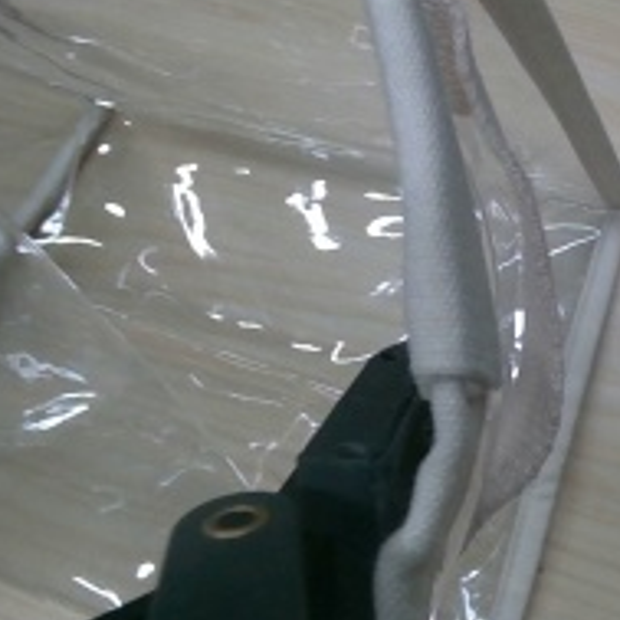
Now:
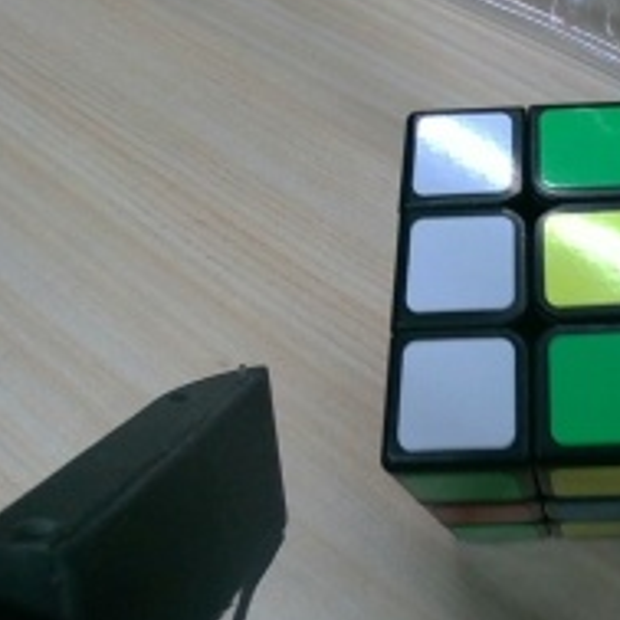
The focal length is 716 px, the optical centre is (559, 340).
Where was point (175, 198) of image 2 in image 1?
out of view
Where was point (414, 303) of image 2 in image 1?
out of view
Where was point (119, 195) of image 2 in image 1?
out of view
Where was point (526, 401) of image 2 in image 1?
out of view
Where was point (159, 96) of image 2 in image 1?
out of view
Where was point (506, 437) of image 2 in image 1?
out of view
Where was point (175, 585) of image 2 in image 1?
on the gripper
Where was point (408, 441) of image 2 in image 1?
out of view
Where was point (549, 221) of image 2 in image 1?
out of view
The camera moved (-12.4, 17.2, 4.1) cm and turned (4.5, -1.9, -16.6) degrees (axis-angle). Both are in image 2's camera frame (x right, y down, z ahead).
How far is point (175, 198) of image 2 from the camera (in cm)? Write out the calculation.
In image 1: out of view, so can't triangulate
Depth by eye ~ 17.3 cm
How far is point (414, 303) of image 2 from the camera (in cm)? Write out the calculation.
In image 1: out of view, so can't triangulate
Depth by eye ~ 9.5 cm
